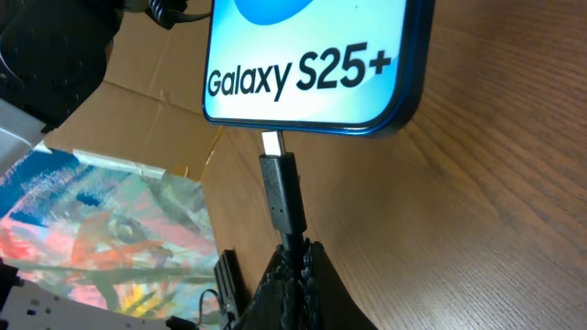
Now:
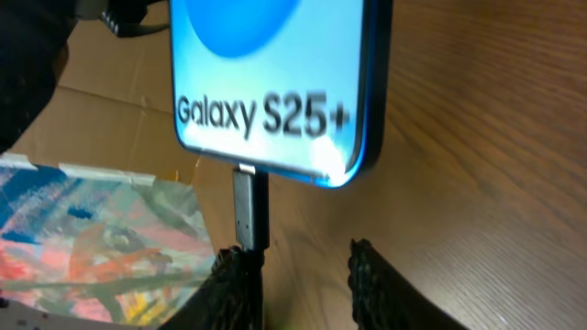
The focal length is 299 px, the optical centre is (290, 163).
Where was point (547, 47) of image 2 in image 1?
[582, 82]
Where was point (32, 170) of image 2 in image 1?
[46, 153]
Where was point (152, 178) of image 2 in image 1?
[162, 171]
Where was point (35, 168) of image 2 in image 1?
[49, 151]
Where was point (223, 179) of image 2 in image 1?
[233, 179]
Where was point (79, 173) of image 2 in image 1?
[91, 160]
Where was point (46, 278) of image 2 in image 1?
[48, 260]
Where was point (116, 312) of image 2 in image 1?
[112, 300]
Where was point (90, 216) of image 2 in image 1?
[97, 204]
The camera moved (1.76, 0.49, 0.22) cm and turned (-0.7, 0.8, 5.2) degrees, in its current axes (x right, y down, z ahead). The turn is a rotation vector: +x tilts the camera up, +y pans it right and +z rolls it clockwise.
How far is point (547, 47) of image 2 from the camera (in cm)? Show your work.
Match in image 1: (582, 82)
Lens distortion: small
Corrected for the turn = (582, 82) rotated by (0.7, -0.8, -5.2) degrees = (566, 53)
Shift in x = 566 - 547 = 19 px
Pixels from centre = 566 - 290 = 276 px
Depth = (focal length * move right - pixels from centre * move ahead) / shift = (299 * 1.76 - 276 * 0.22) / 19 = (526.24 - 60.72) / 19 = 465.52 / 19 = 24.5 cm
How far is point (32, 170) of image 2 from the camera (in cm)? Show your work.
Match in image 1: (46, 153)
Lens distortion: small
Corrected for the turn = (46, 153) rotated by (0.7, -0.8, -5.2) degrees = (39, 172)
Shift in x = 39 - 32 = 7 px, too small to triangulate
Depth ~ 73.5 cm
